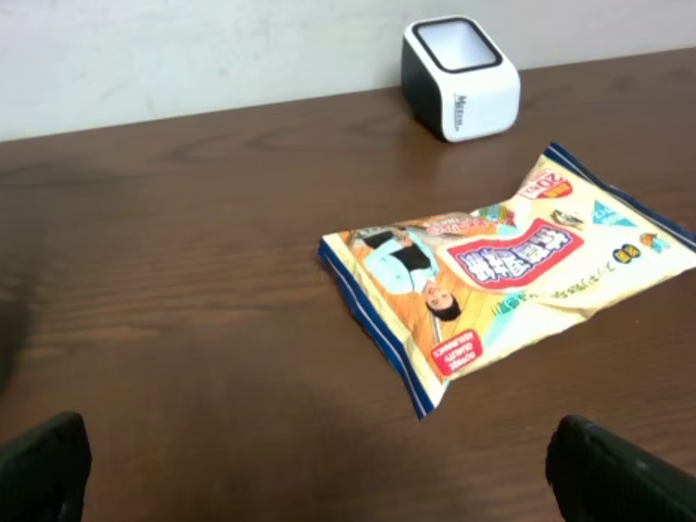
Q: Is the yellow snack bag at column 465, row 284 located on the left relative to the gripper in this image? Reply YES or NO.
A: NO
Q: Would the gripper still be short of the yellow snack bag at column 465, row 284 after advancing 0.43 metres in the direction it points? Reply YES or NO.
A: NO
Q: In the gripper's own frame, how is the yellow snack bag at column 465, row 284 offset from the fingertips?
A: 0.093 metres to the right, 0.066 metres down, 0.191 metres forward
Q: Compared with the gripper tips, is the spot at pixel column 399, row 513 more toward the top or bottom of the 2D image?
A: bottom
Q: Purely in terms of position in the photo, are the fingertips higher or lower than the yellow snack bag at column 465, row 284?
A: lower
